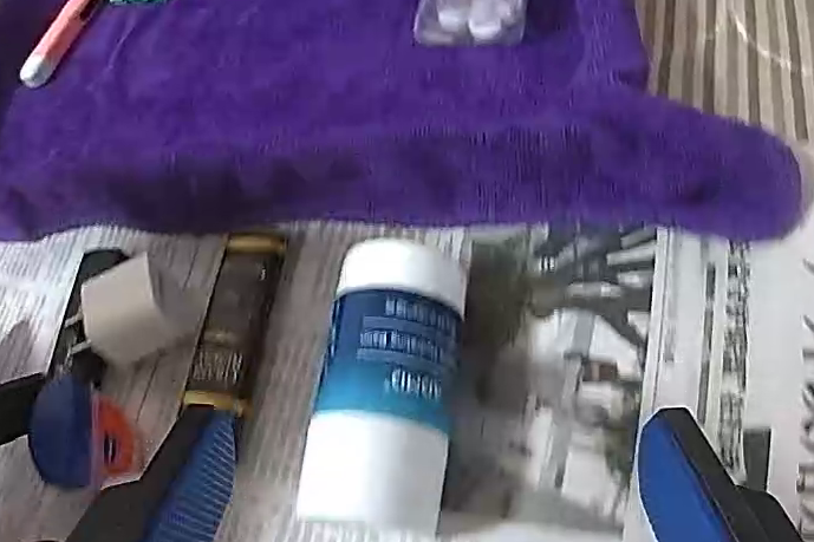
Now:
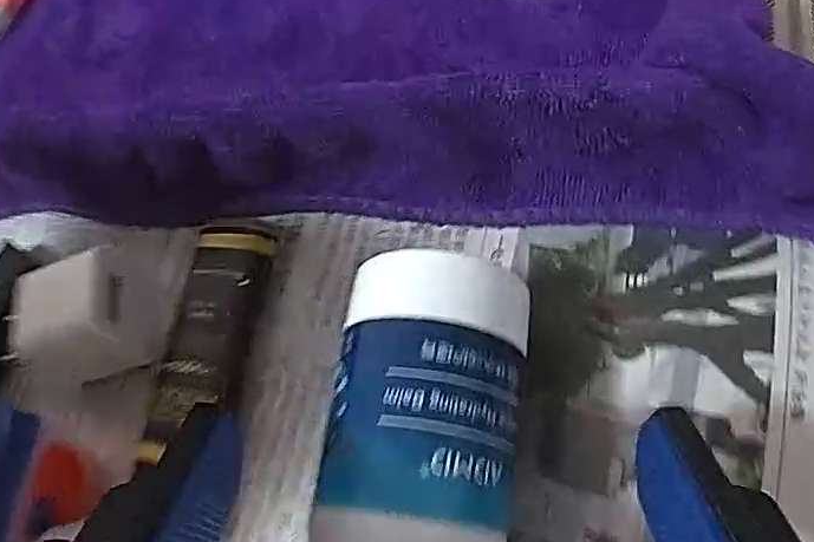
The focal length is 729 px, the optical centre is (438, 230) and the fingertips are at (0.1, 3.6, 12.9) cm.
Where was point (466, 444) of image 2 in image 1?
[416, 368]
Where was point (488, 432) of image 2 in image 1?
[432, 362]
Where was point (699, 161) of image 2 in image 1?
[595, 177]
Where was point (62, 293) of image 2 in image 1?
[118, 292]
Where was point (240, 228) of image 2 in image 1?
[259, 233]
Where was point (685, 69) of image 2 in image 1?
[576, 109]
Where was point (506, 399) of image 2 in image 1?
[446, 342]
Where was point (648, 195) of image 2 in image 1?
[559, 202]
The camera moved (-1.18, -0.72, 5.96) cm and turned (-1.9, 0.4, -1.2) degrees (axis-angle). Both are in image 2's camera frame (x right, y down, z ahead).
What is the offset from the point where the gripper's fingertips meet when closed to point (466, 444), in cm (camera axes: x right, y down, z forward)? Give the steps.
Match in image 1: (416, 368)
Lens distortion: small
Corrected for the turn = (416, 368) rotated by (1.9, -0.4, 1.2) degrees = (408, 343)
Disparity in y = 343 - 444 = -101 px
Pixels from centre = 343 - 230 = 113 px
Depth = (focal length * move down - pixels from centre * move ahead) / disparity = (729 * (-0.72) - 113 * 5.96) / (-101) = (-524.88 - 673.48) / (-101) = -1198.36 / (-101) = 11.9 cm
Right of the camera = (x - centre x) * depth / focal length = (466 - 438) * 11.9 / 729 = 0.5 cm
Down from the camera = (y - centre y) * depth / focal length = (444 - 230) * 11.9 / 729 = 3.5 cm
From the fingertips = (right, down, depth) - fingertips = (0.5, 3.5, 11.9) - (0.1, 3.6, 12.9) = (0.4, -0.1, -1.0) cm
Between the fingers? yes
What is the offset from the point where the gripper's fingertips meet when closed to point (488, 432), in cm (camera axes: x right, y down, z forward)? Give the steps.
Match in image 1: (432, 362)
Lens distortion: small
Corrected for the turn = (432, 362) rotated by (1.9, -0.4, 1.2) degrees = (424, 337)
Disparity in y = 337 - 432 = -95 px
Pixels from centre = 337 - 230 = 107 px
Depth = (focal length * move down - pixels from centre * move ahead) / disparity = (729 * (-0.72) - 107 * 5.96) / (-95) = (-524.88 - 637.72) / (-95) = -1162.6 / (-95) = 12.2 cm
Right of the camera = (x - centre x) * depth / focal length = (488 - 438) * 12.2 / 729 = 0.8 cm
Down from the camera = (y - centre y) * depth / focal length = (432 - 230) * 12.2 / 729 = 3.4 cm
From the fingertips = (right, down, depth) - fingertips = (0.8, 3.4, 12.2) - (0.1, 3.6, 12.9) = (0.7, -0.2, -0.7) cm
Between the fingers? yes
